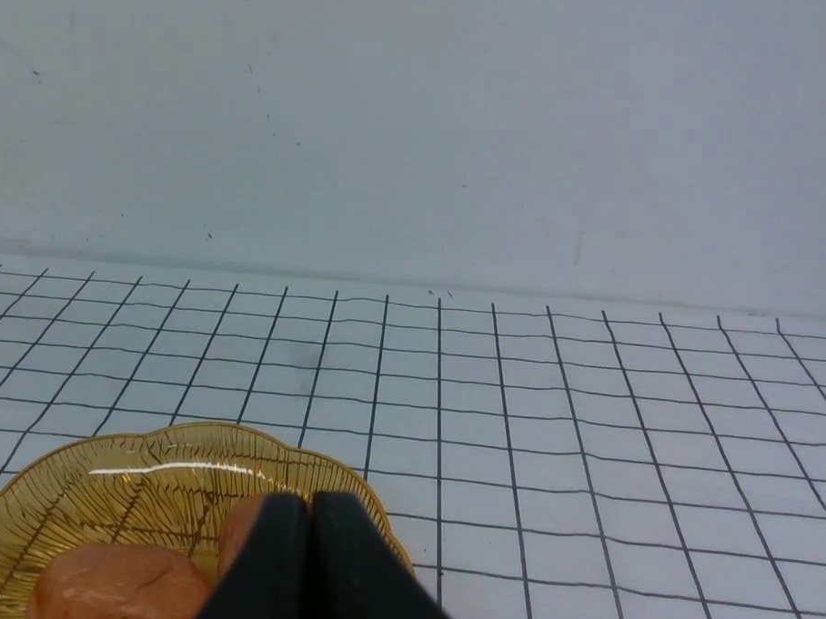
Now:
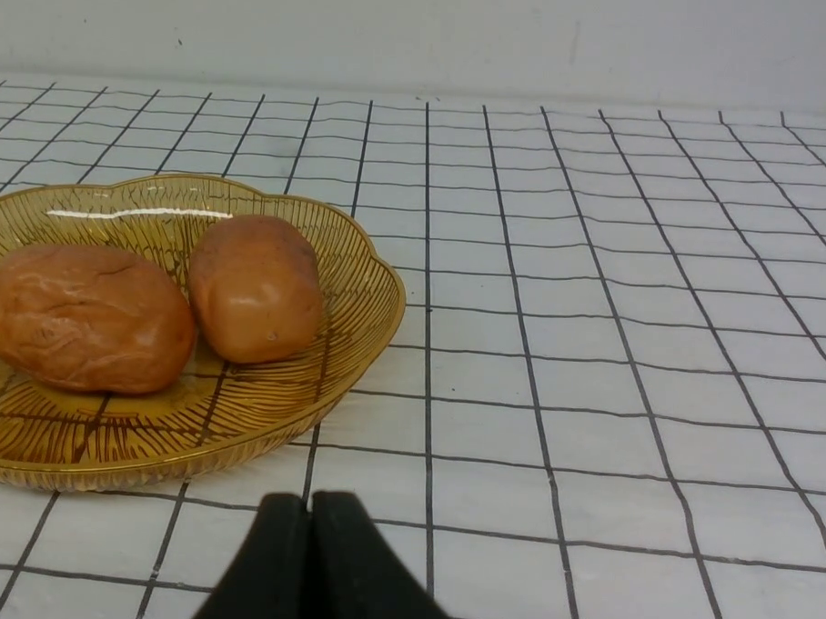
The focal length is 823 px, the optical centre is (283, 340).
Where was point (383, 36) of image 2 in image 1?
[399, 239]
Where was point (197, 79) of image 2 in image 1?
[225, 268]
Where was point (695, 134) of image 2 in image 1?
[694, 343]
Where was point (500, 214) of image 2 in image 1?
[508, 447]
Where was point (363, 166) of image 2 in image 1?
[379, 382]
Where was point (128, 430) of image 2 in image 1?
out of view
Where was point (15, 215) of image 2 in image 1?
[59, 468]
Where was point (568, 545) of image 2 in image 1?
out of view
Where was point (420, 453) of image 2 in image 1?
out of view
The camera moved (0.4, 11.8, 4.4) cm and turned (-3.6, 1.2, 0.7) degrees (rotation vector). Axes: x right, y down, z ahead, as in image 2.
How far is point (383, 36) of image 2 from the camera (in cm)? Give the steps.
In image 1: (399, 239)
Lens distortion: small
Corrected for the turn = (399, 239) rotated by (3.6, -1.2, -0.7) degrees = (381, 185)
Parallax in y = 185 − 36 = 149 px
Pixels from centre = 185 − 340 = -155 px
Depth = (focal length × move down − pixels from centre × move ahead) / parallax = (823 × 11.8 − (-155) × 4.4) / 149 = (9711.4 − (-682)) / 149 = 10393.4 / 149 = 69.8 cm
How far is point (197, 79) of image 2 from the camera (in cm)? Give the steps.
In image 1: (225, 268)
Lens distortion: small
Corrected for the turn = (225, 268) rotated by (3.6, -1.2, -0.7) degrees = (206, 216)
Parallax in y = 216 − 79 = 137 px
Pixels from centre = 216 − 340 = -124 px
Depth = (focal length × move down − pixels from centre × move ahead) / parallax = (823 × 11.8 − (-124) × 4.4) / 137 = (9711.4 − (-545.6)) / 137 = 10257 / 137 = 74.9 cm
